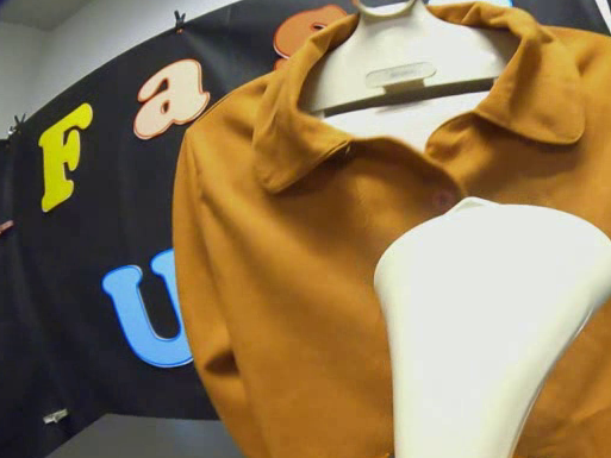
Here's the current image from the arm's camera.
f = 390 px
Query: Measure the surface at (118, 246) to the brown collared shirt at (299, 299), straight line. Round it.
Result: 90 cm
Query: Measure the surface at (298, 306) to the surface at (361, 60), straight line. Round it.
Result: 22 cm
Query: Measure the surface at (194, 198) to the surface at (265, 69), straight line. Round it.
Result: 71 cm
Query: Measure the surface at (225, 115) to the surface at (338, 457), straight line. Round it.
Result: 33 cm
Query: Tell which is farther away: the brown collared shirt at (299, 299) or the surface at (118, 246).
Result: the surface at (118, 246)
